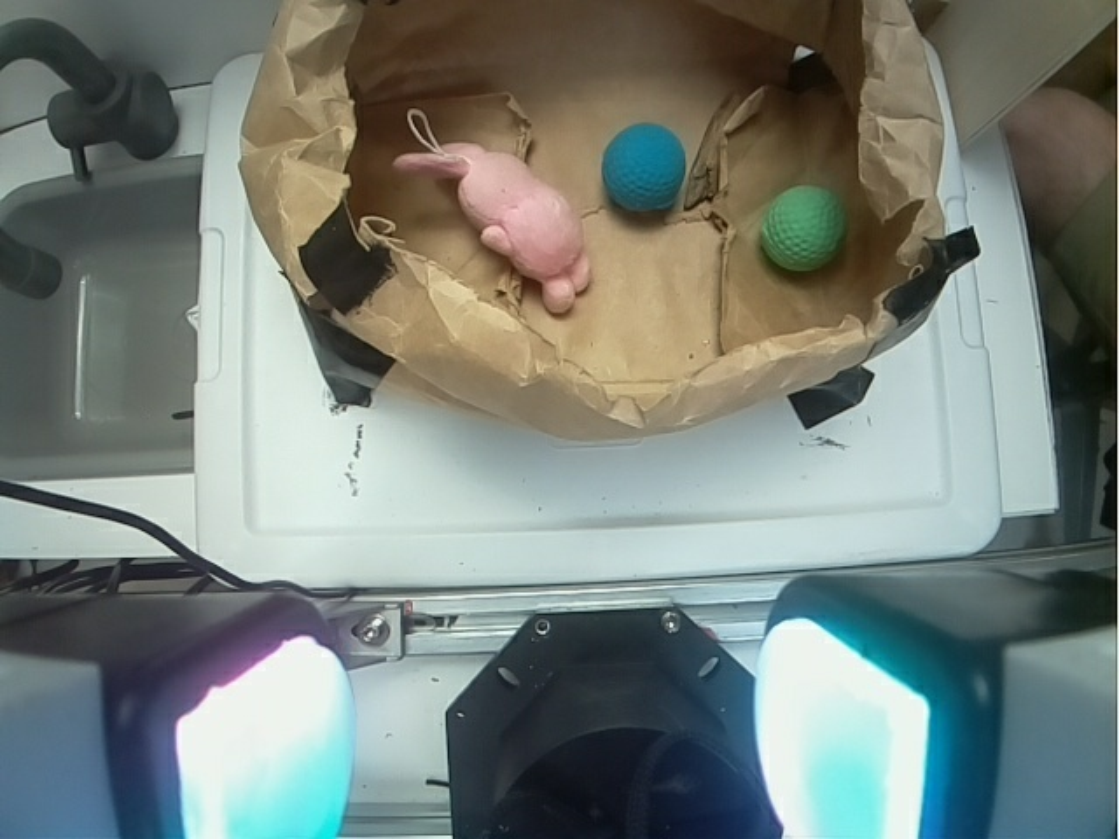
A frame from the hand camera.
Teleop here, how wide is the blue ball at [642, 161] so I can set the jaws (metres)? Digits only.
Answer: 0.039
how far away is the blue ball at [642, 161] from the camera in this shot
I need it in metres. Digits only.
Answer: 0.271
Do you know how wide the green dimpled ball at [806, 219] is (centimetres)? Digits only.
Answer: 3.7
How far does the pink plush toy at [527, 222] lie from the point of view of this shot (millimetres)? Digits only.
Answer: 261
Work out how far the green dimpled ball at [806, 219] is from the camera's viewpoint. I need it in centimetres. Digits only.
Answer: 26.2
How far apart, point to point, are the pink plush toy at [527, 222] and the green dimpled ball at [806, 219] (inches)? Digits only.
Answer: 5.1
